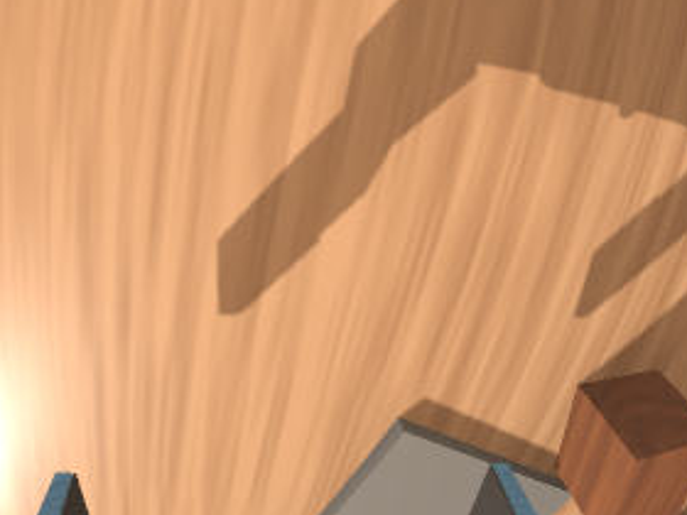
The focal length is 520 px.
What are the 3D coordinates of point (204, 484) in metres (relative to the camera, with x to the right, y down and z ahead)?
(-0.042, 0.070, 0.147)

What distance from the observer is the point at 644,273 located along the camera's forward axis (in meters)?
0.14

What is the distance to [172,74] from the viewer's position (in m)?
0.10

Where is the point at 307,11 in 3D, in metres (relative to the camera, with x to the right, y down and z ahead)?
(-0.006, -0.053, 0.104)

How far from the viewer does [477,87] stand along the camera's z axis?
117 millimetres

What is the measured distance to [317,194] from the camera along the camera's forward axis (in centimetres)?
12.0

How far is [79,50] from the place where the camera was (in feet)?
0.32

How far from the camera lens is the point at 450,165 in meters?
0.12

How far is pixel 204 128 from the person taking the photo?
0.359 feet

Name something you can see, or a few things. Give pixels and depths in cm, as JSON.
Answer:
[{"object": "block", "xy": [631, 452], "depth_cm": 12.7}]

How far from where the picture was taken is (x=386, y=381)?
0.468 ft
